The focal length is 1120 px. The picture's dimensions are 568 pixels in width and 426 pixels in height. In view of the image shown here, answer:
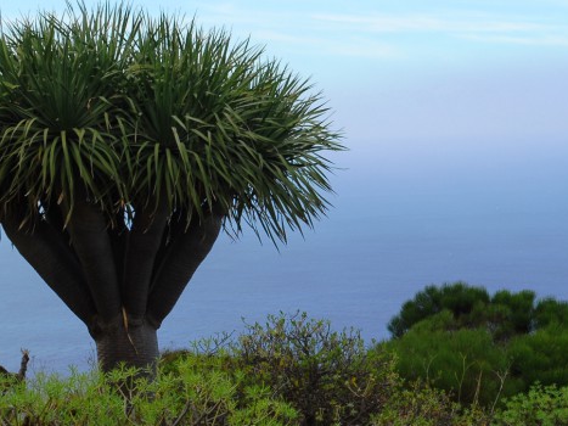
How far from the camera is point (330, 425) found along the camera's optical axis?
8.07 metres

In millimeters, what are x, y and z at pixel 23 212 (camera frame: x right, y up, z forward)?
(-2513, 6, 11110)

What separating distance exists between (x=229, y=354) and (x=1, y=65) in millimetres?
4105

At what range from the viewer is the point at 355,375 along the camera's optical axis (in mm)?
8079

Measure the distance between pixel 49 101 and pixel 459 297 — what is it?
932cm

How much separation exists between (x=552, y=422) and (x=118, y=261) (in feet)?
16.0

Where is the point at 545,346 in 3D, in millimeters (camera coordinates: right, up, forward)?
(3265, -1668, 13790)

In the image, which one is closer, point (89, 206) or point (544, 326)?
point (89, 206)

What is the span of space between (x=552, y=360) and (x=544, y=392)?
1.31m

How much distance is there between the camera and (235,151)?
10.6m

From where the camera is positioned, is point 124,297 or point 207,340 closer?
point 207,340

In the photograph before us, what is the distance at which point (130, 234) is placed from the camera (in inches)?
447

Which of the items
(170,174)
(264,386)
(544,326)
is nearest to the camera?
(264,386)

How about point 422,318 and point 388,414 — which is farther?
point 422,318

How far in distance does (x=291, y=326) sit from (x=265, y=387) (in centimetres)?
86

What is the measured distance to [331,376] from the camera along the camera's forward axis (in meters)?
8.07

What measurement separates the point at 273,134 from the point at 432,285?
26.9ft

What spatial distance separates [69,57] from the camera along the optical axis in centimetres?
1088

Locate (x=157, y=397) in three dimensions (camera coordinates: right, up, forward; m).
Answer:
(-0.61, -0.90, 5.51)

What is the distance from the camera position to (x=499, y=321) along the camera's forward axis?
1722cm

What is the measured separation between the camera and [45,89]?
1038 centimetres

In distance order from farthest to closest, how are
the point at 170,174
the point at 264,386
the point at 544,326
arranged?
the point at 544,326
the point at 170,174
the point at 264,386

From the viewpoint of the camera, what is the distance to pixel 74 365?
5.61 meters
